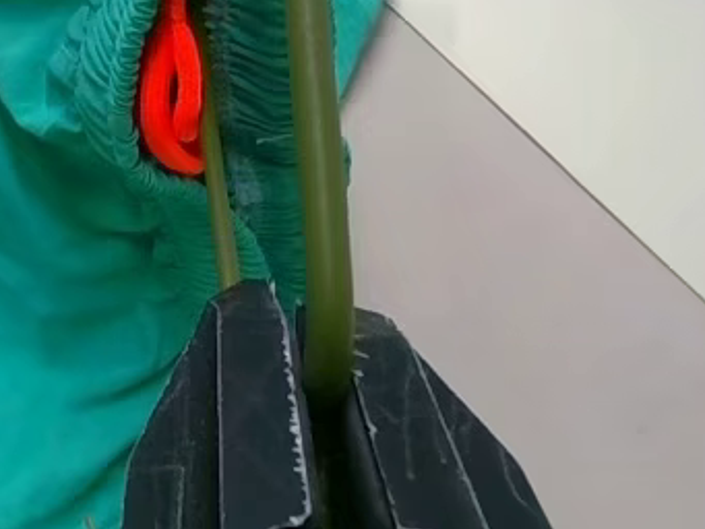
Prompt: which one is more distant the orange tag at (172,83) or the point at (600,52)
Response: My answer is the point at (600,52).

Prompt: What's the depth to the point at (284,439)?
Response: It's roughly 6.6cm from the lens.

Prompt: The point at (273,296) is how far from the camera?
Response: 8.3cm or so.

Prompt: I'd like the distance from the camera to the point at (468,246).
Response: That's 33.7cm.

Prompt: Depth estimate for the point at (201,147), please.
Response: It's roughly 13.5cm from the lens.

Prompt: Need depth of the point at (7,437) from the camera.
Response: 22.0cm, roughly.

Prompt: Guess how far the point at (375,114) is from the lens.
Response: Close to 36.7cm.

